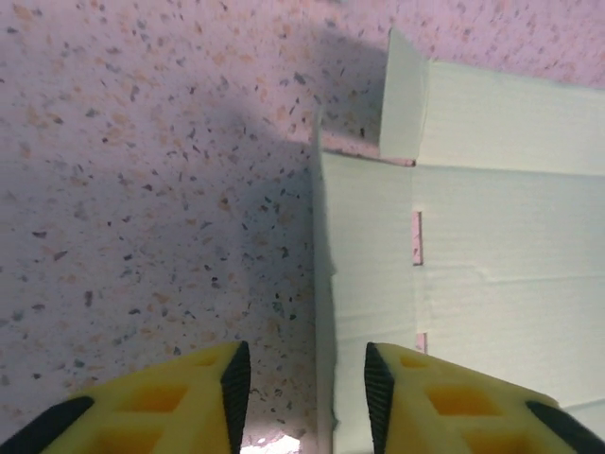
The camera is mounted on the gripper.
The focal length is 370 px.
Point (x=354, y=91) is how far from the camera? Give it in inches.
5.3 inches
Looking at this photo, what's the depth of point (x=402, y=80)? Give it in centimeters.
14.2 centimeters
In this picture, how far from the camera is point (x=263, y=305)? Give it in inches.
4.7 inches
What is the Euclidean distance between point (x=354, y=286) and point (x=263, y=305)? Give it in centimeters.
3.3 centimeters
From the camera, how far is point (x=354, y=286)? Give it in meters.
0.129 meters
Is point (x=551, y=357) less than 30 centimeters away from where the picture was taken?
yes
